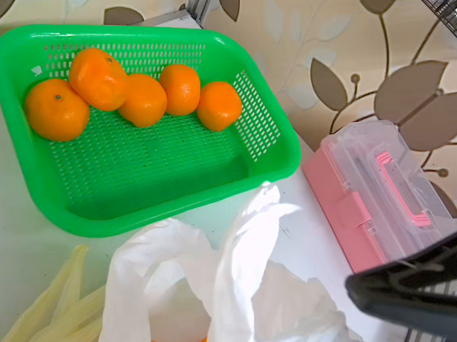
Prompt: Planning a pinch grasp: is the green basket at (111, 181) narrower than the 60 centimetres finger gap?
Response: yes

